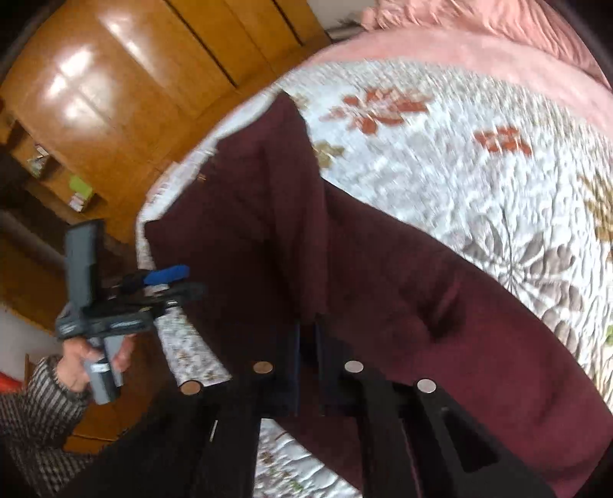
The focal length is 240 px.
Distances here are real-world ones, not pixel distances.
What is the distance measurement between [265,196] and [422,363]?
221 millimetres

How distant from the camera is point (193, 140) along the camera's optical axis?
4.443ft

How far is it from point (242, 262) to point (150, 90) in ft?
5.379

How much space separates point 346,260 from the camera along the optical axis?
185 mm

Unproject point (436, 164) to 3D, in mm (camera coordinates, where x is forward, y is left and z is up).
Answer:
(207, -139, 103)

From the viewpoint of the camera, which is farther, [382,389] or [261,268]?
[261,268]

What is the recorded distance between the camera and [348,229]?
19.7cm

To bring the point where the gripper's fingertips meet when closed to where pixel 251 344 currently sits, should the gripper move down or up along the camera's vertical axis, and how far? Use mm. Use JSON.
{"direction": "down", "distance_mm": 37}

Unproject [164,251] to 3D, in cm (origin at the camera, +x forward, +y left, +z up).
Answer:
(31.1, 21.6, 1.5)

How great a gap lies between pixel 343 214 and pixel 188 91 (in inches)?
65.52

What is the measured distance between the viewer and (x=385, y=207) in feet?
0.681

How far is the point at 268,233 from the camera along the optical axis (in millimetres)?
234

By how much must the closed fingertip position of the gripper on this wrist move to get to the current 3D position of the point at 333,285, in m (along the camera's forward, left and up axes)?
(0.050, -0.020, 0.018)

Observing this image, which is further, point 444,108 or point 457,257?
point 444,108

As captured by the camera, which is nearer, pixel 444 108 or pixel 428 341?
pixel 428 341

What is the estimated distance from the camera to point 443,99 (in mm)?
256

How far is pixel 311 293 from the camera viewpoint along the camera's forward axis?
0.172 metres

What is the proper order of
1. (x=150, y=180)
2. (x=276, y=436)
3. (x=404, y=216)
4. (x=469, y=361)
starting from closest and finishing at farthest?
(x=469, y=361) < (x=276, y=436) < (x=404, y=216) < (x=150, y=180)

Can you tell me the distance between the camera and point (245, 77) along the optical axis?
1288 mm

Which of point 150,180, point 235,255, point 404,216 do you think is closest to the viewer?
point 404,216

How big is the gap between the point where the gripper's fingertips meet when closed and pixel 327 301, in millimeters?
47

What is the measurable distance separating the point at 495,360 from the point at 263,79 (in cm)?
198.0

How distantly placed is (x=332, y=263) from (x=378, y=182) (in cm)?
10.6

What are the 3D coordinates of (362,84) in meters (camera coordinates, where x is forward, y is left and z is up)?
(0.364, -0.114, 0.357)

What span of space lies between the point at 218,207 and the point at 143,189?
1514mm

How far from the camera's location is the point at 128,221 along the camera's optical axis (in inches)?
52.81

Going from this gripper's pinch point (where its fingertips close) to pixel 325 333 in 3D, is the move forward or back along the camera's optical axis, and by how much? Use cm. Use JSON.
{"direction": "back", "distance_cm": 2.6}
